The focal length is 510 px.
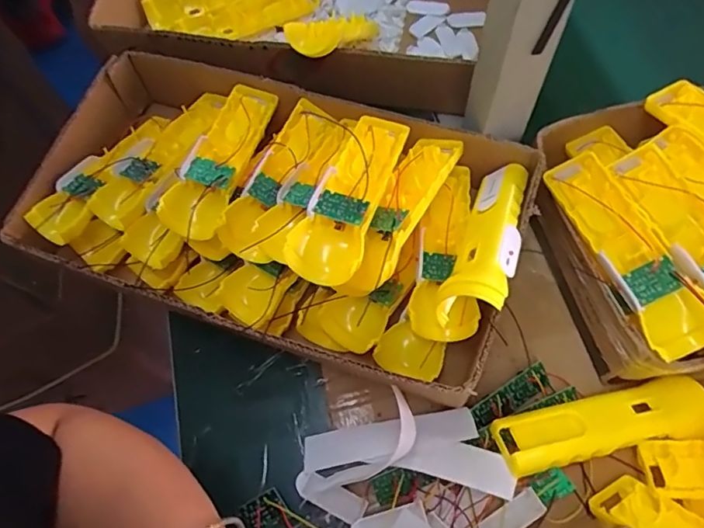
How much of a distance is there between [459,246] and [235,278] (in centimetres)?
17.9

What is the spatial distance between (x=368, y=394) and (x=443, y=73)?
30.3 cm

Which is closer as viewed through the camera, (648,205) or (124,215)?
(648,205)

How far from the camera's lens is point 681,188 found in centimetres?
37.9

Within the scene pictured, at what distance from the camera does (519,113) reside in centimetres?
41.1

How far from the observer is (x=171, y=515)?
278 millimetres

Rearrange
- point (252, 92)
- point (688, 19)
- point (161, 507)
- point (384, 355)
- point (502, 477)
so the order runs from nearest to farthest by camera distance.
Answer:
point (161, 507) → point (502, 477) → point (384, 355) → point (252, 92) → point (688, 19)

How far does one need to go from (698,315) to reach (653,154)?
5.03 inches

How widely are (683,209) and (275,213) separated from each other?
0.30m

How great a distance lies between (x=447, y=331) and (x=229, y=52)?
1.096ft

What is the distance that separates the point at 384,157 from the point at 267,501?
0.913ft

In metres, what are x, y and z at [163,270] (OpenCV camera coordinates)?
(-0.164, 0.006, 0.448)

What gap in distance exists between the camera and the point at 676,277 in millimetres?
352

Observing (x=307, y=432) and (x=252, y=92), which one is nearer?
(x=307, y=432)

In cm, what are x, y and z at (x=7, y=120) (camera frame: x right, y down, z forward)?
(-59.3, -24.7, 89.3)

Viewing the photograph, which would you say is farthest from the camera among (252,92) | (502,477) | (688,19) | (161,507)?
(688,19)

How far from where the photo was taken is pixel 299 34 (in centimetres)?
45.9

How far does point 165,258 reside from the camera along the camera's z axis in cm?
42.5

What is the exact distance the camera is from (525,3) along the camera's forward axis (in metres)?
0.32

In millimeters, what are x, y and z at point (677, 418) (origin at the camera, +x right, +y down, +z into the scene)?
(240, 114, 378)

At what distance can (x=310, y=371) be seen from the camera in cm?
43.7

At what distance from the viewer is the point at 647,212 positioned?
38.3 centimetres

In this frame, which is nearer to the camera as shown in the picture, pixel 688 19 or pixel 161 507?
pixel 161 507
